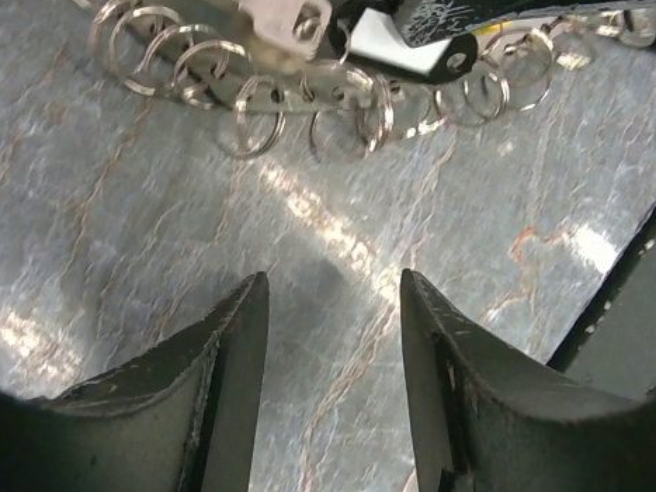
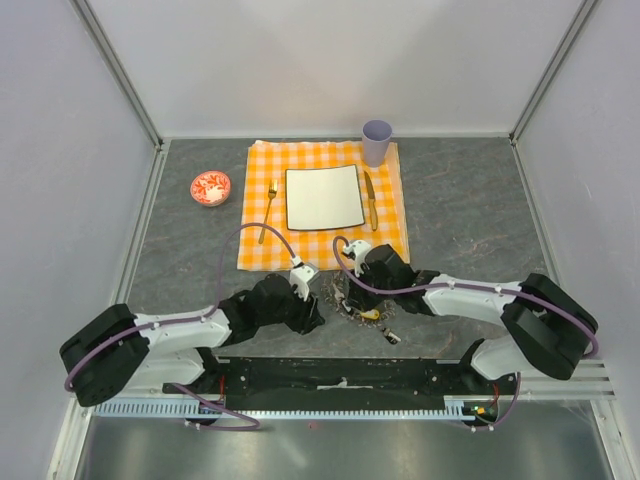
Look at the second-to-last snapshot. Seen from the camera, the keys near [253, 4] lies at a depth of 15.0 centimeters.
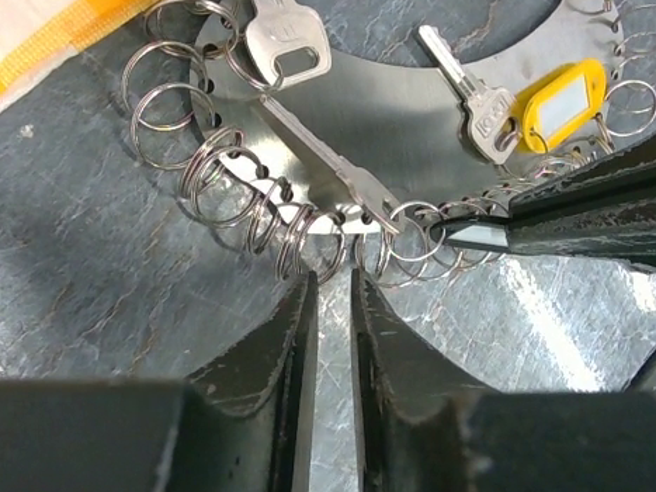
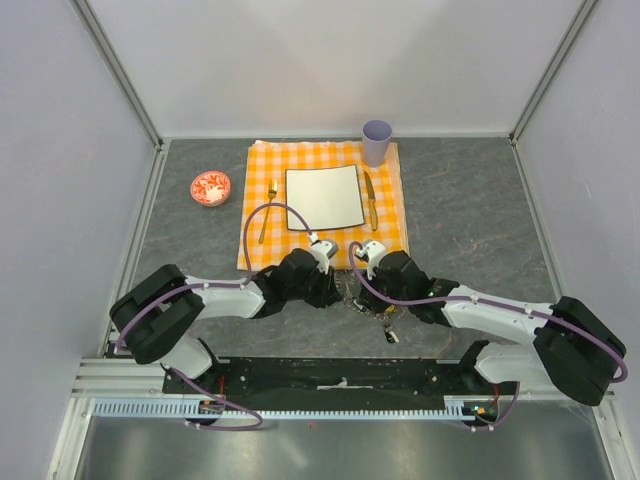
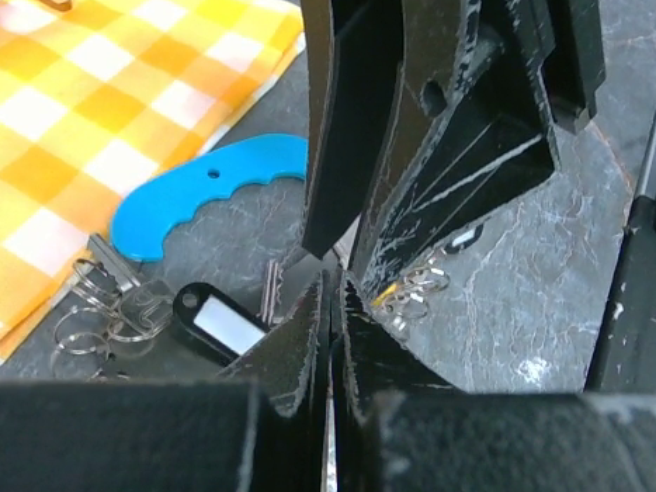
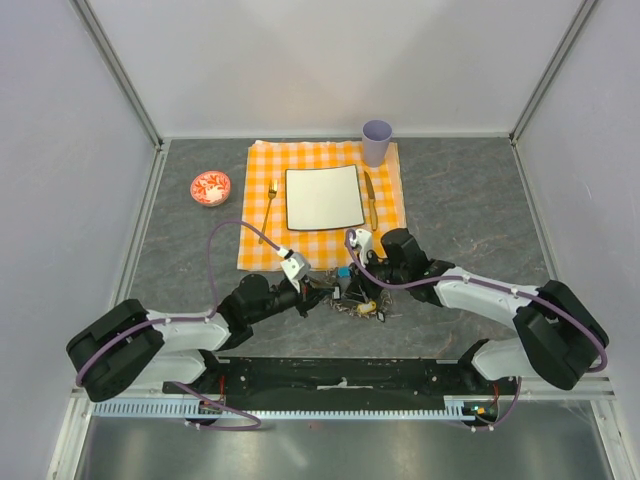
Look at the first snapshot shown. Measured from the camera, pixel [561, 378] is 8.6 centimeters away.
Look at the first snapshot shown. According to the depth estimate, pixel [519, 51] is 19.1 centimeters from the camera.
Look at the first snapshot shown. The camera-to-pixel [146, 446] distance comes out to 5.7 centimeters.
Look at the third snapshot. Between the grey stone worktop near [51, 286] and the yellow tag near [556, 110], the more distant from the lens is the yellow tag.
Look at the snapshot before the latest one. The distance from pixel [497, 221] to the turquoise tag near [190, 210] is 17.0 centimeters.
